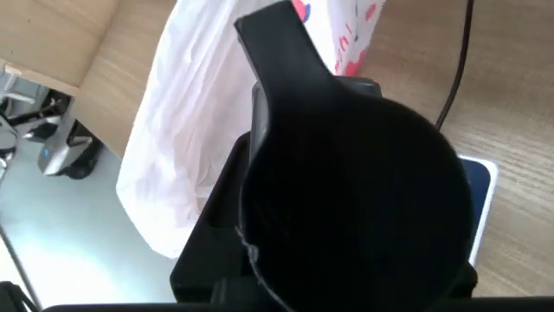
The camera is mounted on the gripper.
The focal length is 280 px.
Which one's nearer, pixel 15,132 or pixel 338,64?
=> Pixel 338,64.
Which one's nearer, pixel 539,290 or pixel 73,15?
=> Pixel 539,290.
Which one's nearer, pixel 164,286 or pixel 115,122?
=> Pixel 115,122.
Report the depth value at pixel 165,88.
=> 318 mm.
